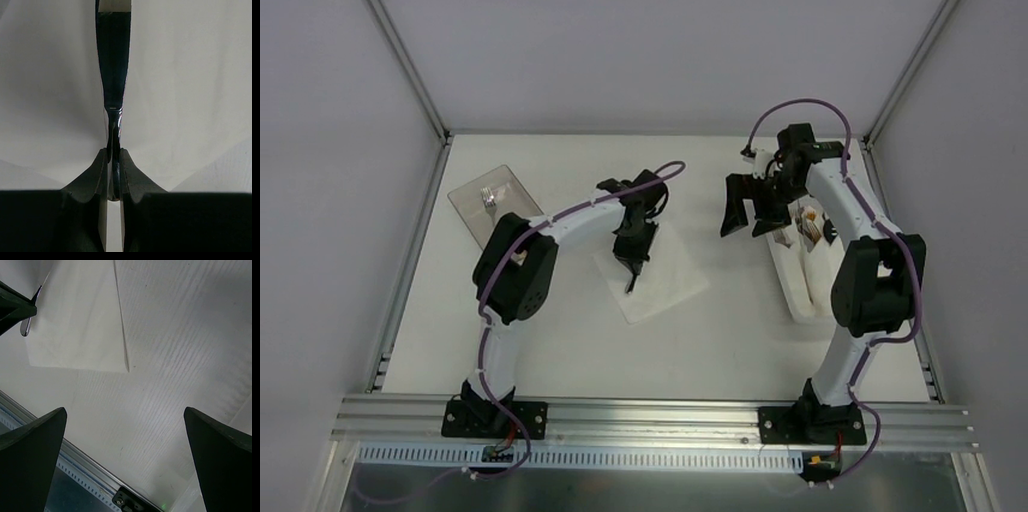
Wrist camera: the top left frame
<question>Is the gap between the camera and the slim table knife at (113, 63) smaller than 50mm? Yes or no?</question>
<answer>no</answer>
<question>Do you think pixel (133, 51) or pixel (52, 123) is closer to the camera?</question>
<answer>pixel (133, 51)</answer>
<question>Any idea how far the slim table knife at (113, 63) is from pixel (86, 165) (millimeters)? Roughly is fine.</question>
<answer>107mm</answer>
